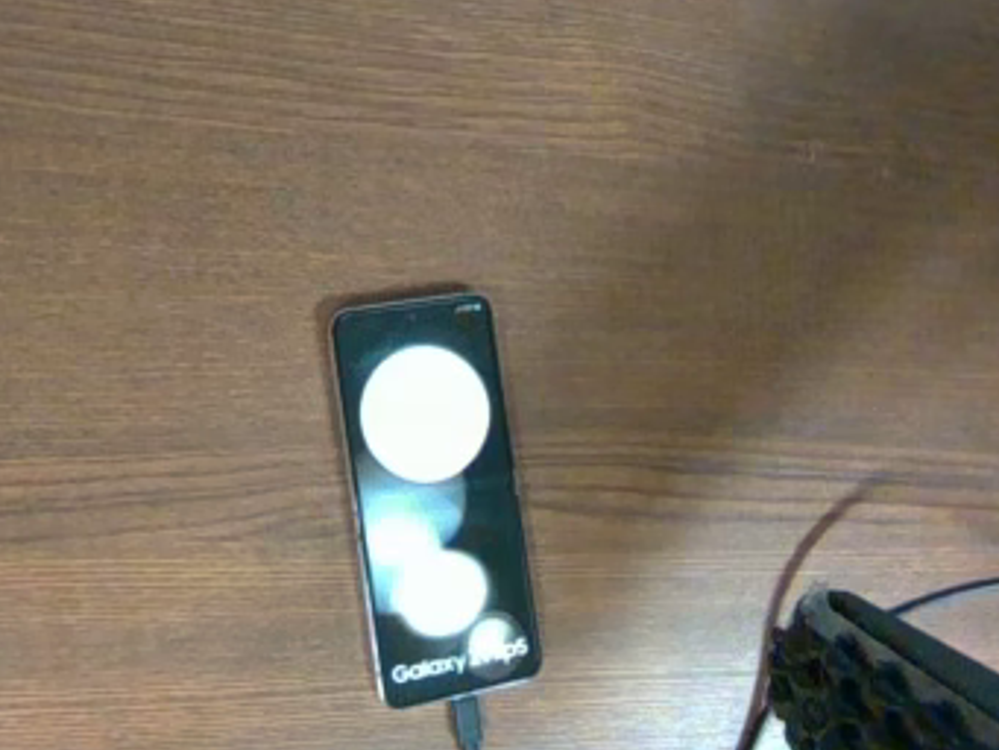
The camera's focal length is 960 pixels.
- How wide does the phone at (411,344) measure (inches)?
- My estimate is 2.8 inches.
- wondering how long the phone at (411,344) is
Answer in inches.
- I make the phone at (411,344) about 6.5 inches.
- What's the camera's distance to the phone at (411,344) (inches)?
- Approximately 15.8 inches.
